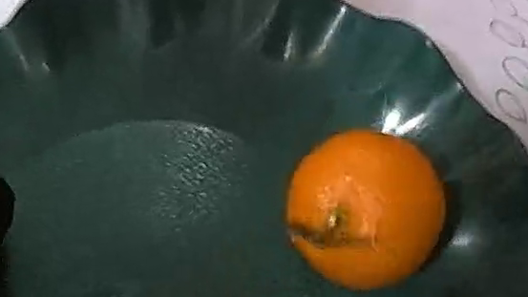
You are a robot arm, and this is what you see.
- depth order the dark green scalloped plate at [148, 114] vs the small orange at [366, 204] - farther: dark green scalloped plate
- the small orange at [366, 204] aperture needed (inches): 1.5
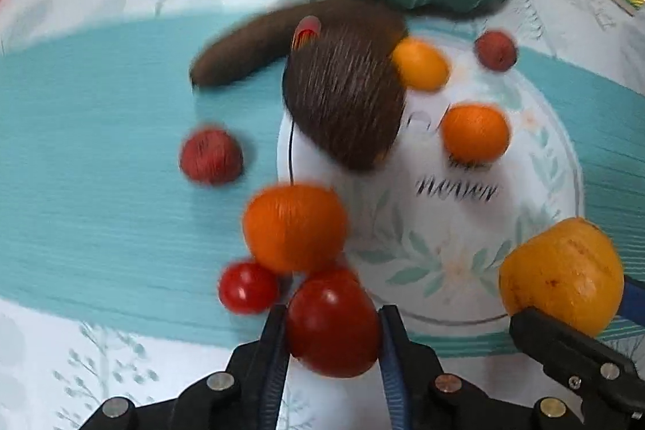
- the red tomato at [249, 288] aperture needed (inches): 1.1
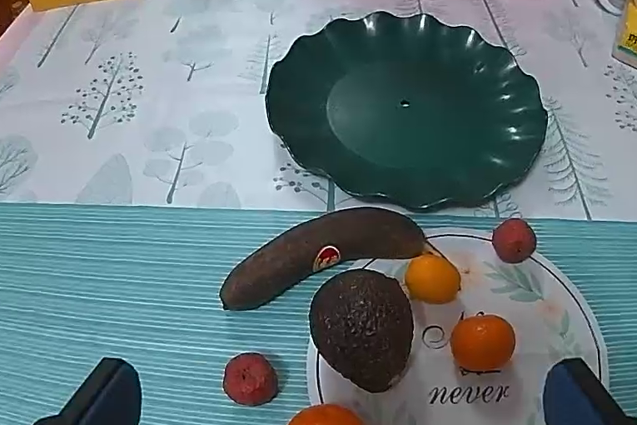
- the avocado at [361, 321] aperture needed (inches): 2.5
